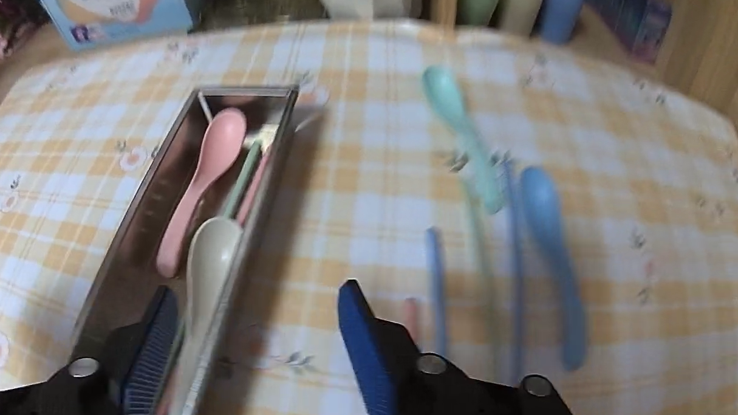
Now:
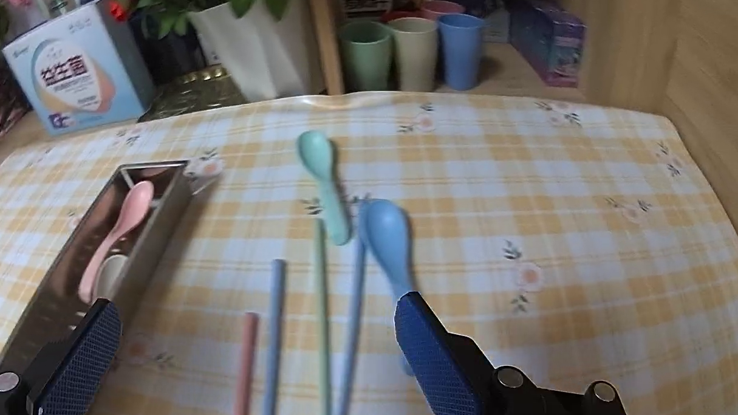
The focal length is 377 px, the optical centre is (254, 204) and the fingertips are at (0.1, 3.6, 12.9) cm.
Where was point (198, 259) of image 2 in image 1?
[323, 220]
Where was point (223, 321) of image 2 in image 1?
[374, 307]
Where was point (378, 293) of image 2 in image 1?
[537, 276]
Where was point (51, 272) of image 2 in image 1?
[122, 236]
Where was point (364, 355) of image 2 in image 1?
[534, 349]
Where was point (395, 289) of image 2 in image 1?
[559, 272]
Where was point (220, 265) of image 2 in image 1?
[355, 231]
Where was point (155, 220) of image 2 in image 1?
[268, 168]
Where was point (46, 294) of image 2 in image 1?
[116, 265]
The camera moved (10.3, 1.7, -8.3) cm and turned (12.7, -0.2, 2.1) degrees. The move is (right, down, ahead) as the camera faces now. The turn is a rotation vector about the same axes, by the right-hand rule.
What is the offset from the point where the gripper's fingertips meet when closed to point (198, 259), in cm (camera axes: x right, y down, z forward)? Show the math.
In image 1: (323, 220)
Lens distortion: small
Corrected for the turn = (323, 220) rotated by (-12.7, 0.2, -2.1) degrees = (329, 303)
Parallax in x = 329 - 198 = 131 px
Pixels from centre = 329 - 254 = 75 px
Depth = (focal length × move right - pixels from centre × move ahead) / parallax = (377 × 10.3 - 75 × (-8.3)) / 131 = (3883.1 - (-622.5)) / 131 = 4505.6 / 131 = 34.4 cm
Right of the camera = (x - centre x) × depth / focal length = (198 - 254) × 34.4 / 377 = -5.1 cm
Down from the camera = (y - centre y) × depth / focal length = (259 - 204) × 34.4 / 377 = 5.0 cm
From the fingertips = (right, down, depth) - fingertips = (-5.1, 5.0, 34.4) - (0.1, 3.6, 12.9) = (-5.2, 1.4, 21.5) cm
Between the fingers? no
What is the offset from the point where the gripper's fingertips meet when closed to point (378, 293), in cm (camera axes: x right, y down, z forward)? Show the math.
In image 1: (537, 276)
Lens distortion: too large to triangulate
Depth by eye ≈ 26.7 cm
Right of the camera ≈ 9.3 cm
Down from the camera ≈ 6.7 cm
From the fingertips = (right, down, depth) - fingertips = (9.3, 6.7, 26.7) - (0.1, 3.6, 12.9) = (9.2, 3.1, 13.8) cm
Between the fingers? no
